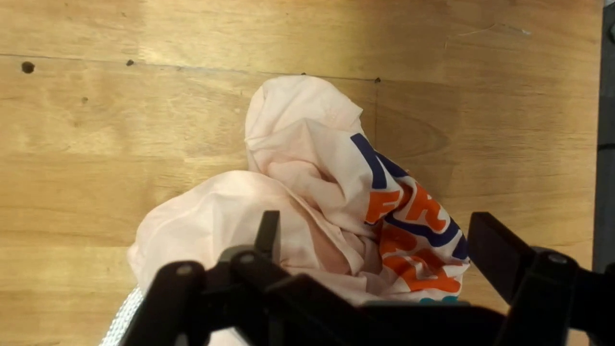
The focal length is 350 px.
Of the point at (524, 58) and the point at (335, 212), the point at (335, 212) is higher.
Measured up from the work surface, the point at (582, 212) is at 0 centimetres.
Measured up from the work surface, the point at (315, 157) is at 5 centimetres.
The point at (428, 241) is 8 centimetres above the work surface.
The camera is 31 centimetres above the work surface.
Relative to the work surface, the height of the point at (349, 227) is 6 centimetres.
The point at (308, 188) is 5 centimetres above the work surface.
